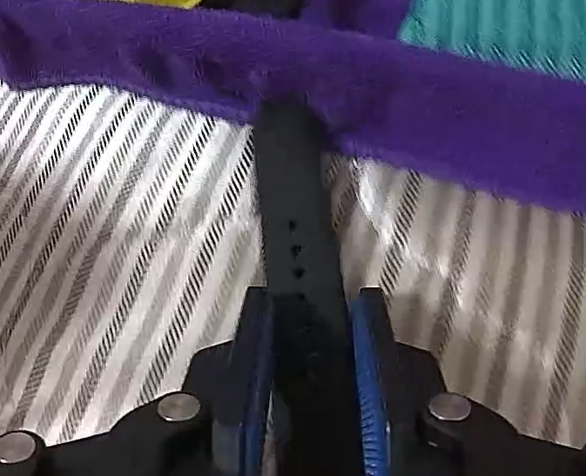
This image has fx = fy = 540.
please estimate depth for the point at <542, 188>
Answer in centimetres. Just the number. 13
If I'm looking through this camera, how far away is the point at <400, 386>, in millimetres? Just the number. 88
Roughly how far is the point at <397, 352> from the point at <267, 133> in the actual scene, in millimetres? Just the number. 72
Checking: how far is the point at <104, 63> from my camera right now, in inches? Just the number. 6
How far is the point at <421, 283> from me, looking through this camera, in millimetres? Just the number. 131
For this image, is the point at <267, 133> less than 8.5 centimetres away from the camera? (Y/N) N
